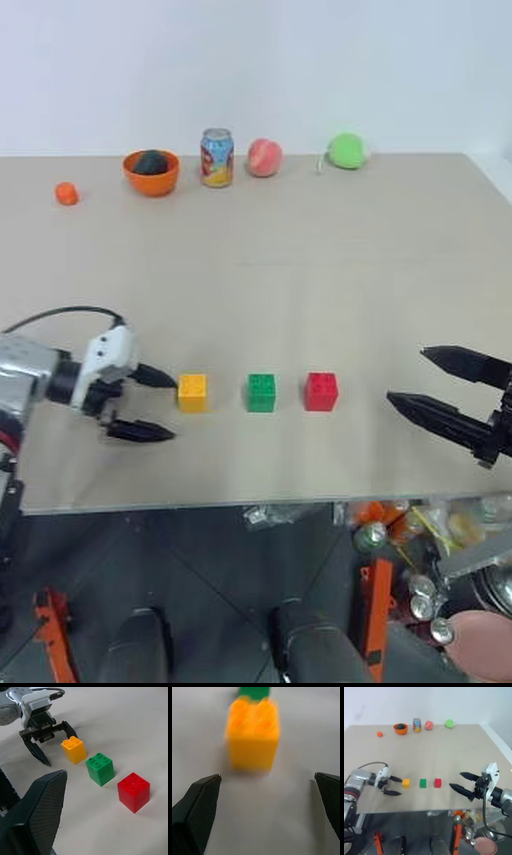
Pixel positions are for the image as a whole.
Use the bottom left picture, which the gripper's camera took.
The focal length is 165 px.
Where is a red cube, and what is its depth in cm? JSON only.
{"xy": [134, 791], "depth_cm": 19.3}
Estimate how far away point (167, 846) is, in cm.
17.1
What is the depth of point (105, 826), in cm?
20.2
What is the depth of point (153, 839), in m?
0.180
